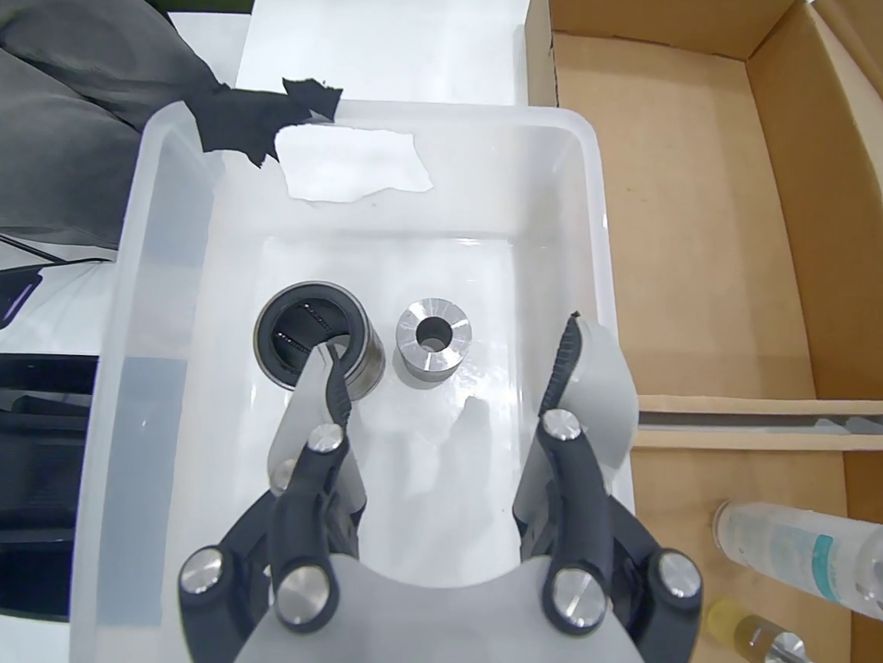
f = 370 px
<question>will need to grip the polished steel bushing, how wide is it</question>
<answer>I'd estimate 38 millimeters.</answer>
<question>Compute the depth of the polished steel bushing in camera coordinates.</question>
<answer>That's 184 millimeters.</answer>
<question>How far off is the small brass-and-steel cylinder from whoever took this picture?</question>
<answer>I'd estimate 168 millimeters.</answer>
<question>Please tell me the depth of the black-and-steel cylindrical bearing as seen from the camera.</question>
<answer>Roughly 163 millimeters from the viewpoint.</answer>
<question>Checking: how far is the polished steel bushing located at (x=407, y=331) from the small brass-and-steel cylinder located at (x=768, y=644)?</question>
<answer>Somewhere around 244 millimeters.</answer>
